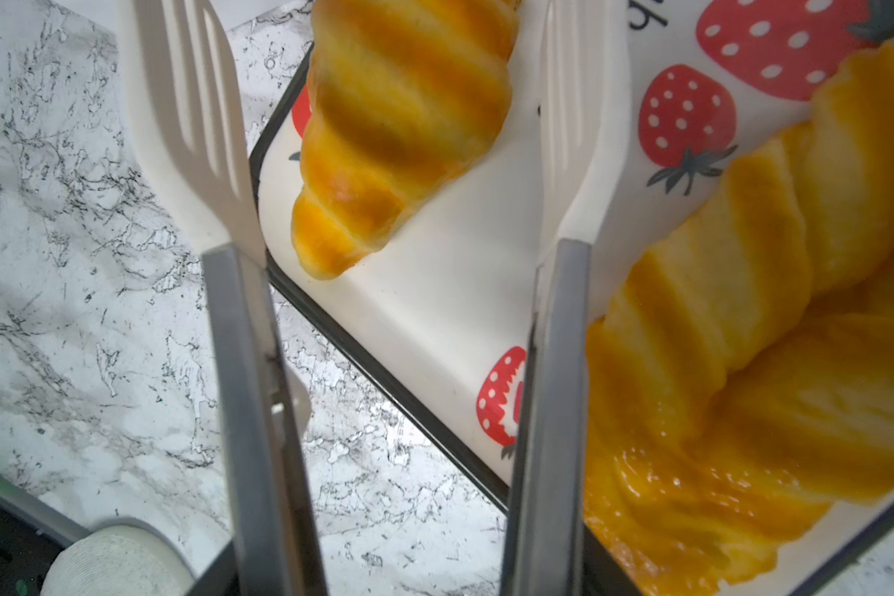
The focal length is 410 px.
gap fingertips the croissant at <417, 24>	134 mm
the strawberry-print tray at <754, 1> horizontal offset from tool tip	right: 122 mm
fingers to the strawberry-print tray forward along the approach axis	109 mm
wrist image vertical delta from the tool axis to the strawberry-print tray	up: 104 mm
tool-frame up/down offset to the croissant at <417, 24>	up: 96 mm
